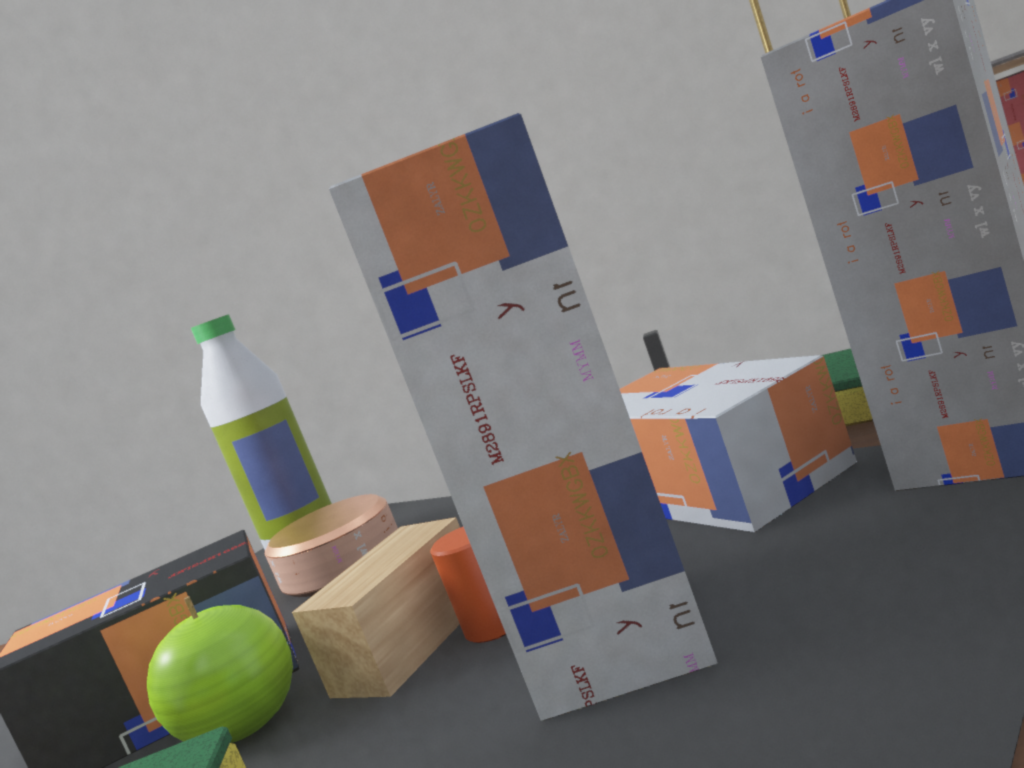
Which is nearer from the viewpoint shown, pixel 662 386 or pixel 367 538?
pixel 662 386

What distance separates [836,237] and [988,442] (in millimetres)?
106

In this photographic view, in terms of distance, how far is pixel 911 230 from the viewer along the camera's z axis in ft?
1.15

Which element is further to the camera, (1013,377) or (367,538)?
(367,538)

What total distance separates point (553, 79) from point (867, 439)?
10.266ft

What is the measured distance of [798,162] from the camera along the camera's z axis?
365mm

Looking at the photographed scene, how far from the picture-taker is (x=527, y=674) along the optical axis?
1.021 ft

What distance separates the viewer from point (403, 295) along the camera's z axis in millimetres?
289

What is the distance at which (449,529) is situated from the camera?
434 millimetres

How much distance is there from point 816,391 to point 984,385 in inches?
3.22

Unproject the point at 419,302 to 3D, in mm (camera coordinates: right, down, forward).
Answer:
(-31, -27, 289)

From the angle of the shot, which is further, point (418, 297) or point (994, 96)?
point (994, 96)

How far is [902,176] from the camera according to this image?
0.35 meters

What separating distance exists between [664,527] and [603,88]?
3289 millimetres

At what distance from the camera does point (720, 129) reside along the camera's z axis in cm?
336.5

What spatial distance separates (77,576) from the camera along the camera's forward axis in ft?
12.48

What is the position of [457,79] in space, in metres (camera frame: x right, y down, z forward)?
(-0.210, -1.173, 3.369)
